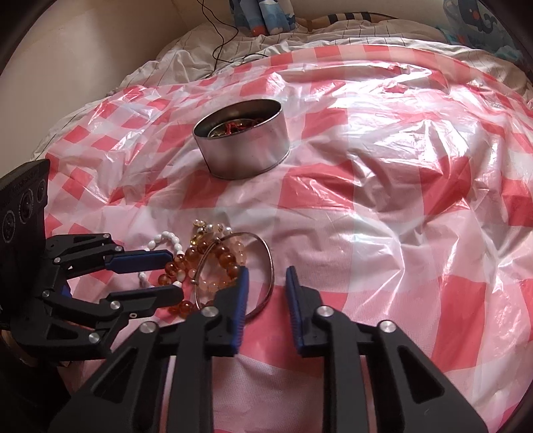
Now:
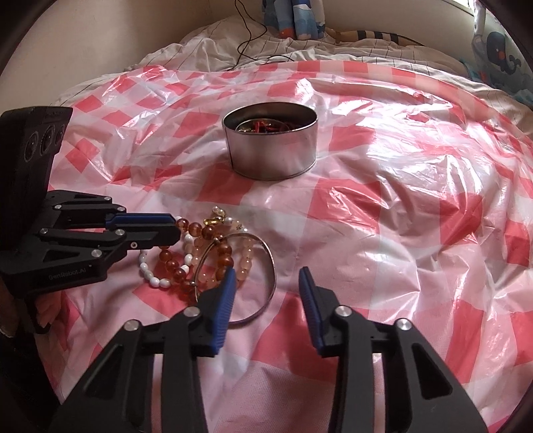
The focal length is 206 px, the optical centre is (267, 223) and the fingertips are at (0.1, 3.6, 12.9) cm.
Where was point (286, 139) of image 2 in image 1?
[251, 135]
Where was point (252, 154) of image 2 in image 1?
[224, 156]
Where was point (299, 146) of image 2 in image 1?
[268, 139]
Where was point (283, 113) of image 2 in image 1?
[253, 111]
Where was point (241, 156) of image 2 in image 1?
[214, 160]
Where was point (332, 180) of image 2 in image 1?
[303, 166]
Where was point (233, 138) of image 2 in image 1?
[204, 144]
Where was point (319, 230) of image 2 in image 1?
[289, 219]
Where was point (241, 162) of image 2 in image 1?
[216, 165]
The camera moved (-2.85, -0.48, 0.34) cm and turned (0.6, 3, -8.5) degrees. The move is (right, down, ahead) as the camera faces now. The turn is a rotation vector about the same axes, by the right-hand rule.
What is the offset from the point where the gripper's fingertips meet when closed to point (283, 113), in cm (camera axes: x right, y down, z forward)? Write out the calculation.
Match in image 1: (253, 111)
Lens distortion: too large to triangulate
Estimated depth ≈ 22.3 cm
Right of the camera ≈ 2.0 cm
Down from the camera ≈ -13.3 cm
From the fingertips = (right, down, depth) − fingertips = (2.0, -13.3, 22.3) − (0.1, 3.6, 12.9) = (1.9, -16.9, 9.4) cm
Would closing now pinch that exact spot? no
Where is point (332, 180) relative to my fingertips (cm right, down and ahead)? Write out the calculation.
Match in image 1: (303, 166)
Lens distortion: too large to triangulate
Estimated depth ≈ 17.2 cm
Right of the camera ≈ 5.7 cm
Down from the camera ≈ -3.8 cm
From the fingertips = (right, down, depth) − fingertips = (5.7, -3.8, 17.2) − (0.1, 3.6, 12.9) = (5.6, -7.4, 4.3) cm
Would closing now pinch that exact spot? no
